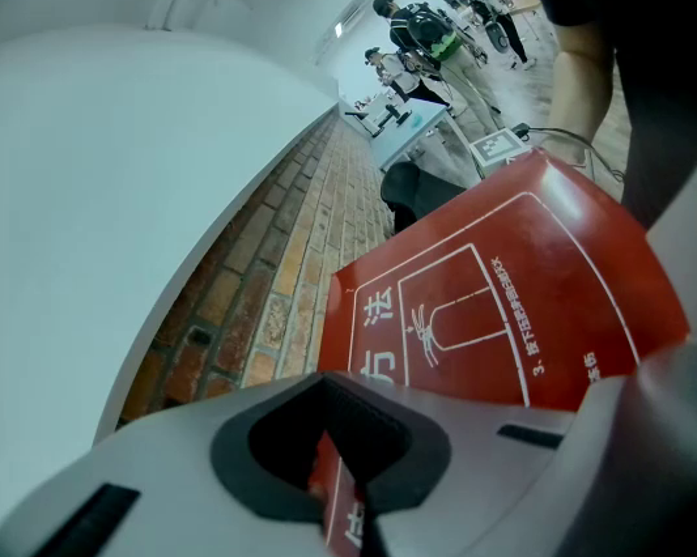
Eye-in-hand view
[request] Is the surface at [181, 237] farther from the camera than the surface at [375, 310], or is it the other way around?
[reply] Between the surface at [181, 237] and the surface at [375, 310], the more distant from the lens is the surface at [181, 237].
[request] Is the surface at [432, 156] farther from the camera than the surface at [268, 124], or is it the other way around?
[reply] Between the surface at [432, 156] and the surface at [268, 124], the more distant from the lens is the surface at [432, 156].
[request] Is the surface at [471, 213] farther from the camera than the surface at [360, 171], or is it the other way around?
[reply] Between the surface at [471, 213] and the surface at [360, 171], the more distant from the lens is the surface at [360, 171].
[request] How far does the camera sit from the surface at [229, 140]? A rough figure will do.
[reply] The surface at [229, 140] is at a depth of 12 inches.
